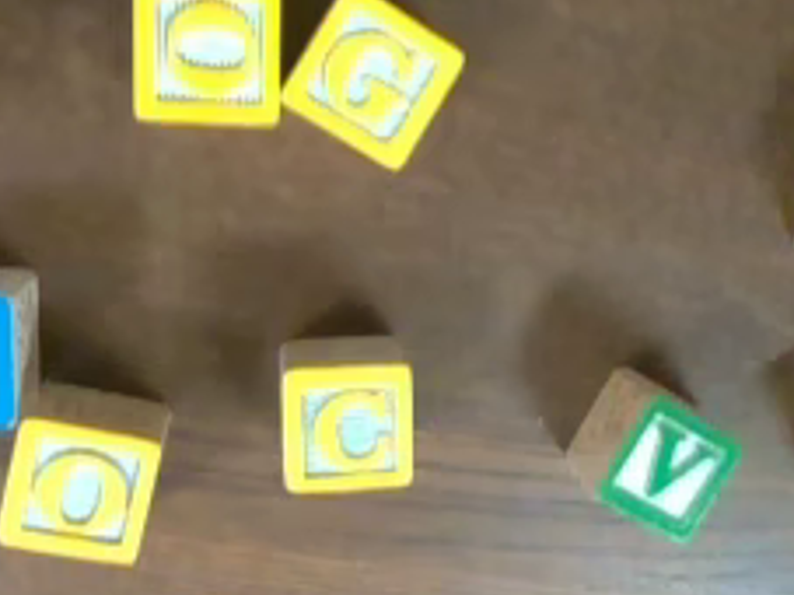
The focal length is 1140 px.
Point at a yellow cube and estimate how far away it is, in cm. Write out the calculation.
Position in the image: (379, 71)
Opposite edges: (312, 39), (434, 113)
Span in pixels = √((434 − 312)² + (113 − 39)²) = 143 px
Real span ≈ 3.1 cm
Distance from the camera = focal length × real span / span in pixels = 1140 × 3.1 / 143 = 24.7 cm
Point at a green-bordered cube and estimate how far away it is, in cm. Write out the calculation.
Position in the image: (648, 453)
Opposite edges: (589, 418), (714, 495)
Span in pixels = √((714 − 589)² + (495 − 418)²) = 147 px
Real span ≈ 3.8 cm
Distance from the camera = focal length × real span / span in pixels = 1140 × 3.8 / 147 = 29.5 cm
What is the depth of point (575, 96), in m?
0.295
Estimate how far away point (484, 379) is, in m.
0.305
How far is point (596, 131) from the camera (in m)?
0.298
